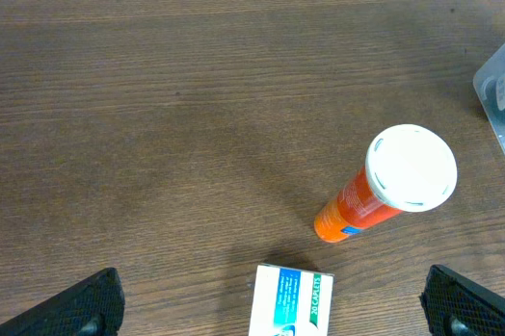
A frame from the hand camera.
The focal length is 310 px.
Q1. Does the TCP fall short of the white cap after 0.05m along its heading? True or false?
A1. False.

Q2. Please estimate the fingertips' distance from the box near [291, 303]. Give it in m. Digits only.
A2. 0.115

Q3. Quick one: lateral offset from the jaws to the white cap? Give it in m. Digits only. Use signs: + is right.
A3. +0.051

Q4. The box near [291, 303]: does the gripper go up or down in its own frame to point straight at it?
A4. down

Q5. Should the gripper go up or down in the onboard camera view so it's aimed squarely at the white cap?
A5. up

